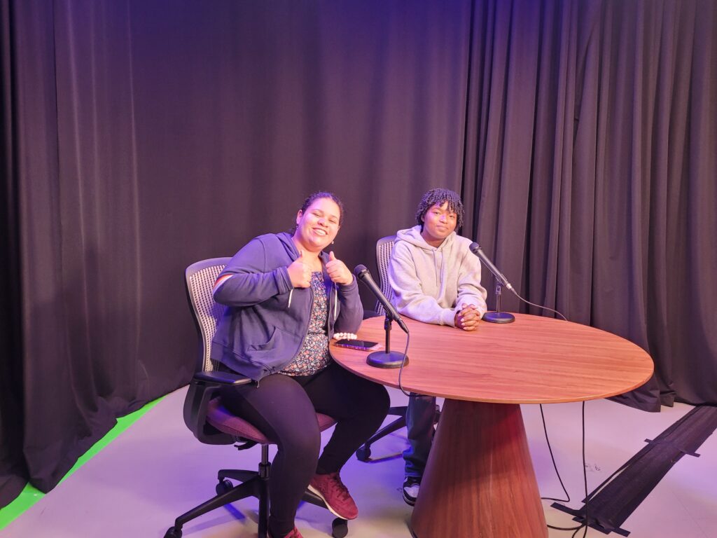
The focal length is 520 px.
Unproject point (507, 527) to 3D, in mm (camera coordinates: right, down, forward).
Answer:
(487, 844, 1687)

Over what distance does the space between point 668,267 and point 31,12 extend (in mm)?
3625

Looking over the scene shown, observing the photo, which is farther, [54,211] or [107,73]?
[107,73]

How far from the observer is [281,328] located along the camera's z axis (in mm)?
1788

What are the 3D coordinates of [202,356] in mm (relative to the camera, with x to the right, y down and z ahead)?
(-546, 308, 1805)

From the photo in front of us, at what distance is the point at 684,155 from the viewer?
322 cm

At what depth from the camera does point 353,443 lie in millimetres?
1904

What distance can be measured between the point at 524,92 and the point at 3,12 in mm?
2675

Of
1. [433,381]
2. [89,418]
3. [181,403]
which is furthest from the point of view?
[181,403]

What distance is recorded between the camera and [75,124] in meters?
2.45

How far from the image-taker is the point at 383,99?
3.19 meters

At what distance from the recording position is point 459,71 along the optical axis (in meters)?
3.15

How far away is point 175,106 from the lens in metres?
3.02

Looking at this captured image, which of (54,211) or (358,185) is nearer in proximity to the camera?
(54,211)

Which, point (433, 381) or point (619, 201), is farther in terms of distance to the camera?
point (619, 201)

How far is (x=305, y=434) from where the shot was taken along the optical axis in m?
1.61

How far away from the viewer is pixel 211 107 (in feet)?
10.3

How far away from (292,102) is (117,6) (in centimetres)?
104

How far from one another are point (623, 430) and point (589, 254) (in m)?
1.06

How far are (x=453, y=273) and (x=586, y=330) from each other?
68cm

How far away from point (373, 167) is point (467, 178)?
60 cm

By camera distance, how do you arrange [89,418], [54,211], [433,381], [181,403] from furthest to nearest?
[181,403]
[89,418]
[54,211]
[433,381]

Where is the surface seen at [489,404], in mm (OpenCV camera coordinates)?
(442, 458, 1743)
